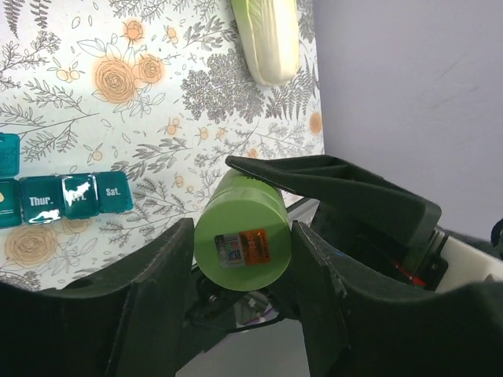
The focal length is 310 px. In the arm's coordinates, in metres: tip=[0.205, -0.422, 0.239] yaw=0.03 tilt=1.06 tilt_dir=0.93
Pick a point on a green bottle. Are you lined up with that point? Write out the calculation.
Green bottle: at (244, 241)
Spot straight below the gripper: (242, 228)
Gap right in the image ≈ 0.000 m
Gap up in the image ≈ -0.006 m
Image right, in the arm's axes = (cos(yaw), sin(yaw)) = (cos(0.03), sin(0.03)) = (1.000, 0.030)
Image up, in the arm's axes = (-sin(yaw), cos(yaw)) = (-0.030, 1.000)
Move = gap right × image right + gap up × image up = 0.000 × (1.000, 0.030) + (-0.006) × (-0.030, 1.000) = (0.000, -0.006) m
Target = tip + move = (0.205, -0.422) + (0.000, -0.006) = (0.205, -0.428) m
Distance to move = √(0.000² + (-0.006)²) = 0.006 m
Lined up (within 0.02 m)? 0.006 < 0.02, so yes
